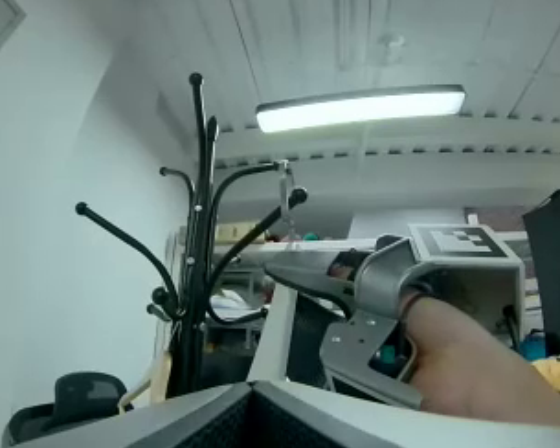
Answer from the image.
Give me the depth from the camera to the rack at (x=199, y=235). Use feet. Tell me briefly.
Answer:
About 1.4 ft.
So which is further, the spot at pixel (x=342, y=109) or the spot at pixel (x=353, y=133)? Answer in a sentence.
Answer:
The spot at pixel (x=353, y=133) is the more distant one.
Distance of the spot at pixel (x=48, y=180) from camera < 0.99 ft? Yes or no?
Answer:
No
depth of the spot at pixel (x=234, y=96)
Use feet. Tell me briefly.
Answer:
Close to 6.5 ft.
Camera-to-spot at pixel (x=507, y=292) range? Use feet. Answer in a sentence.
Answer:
It's 0.5 ft away.
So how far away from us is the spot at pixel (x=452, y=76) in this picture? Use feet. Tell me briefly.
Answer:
Maybe 5.6 ft.
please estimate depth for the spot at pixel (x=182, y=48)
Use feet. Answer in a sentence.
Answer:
The camera is 5.1 ft from the spot at pixel (x=182, y=48).
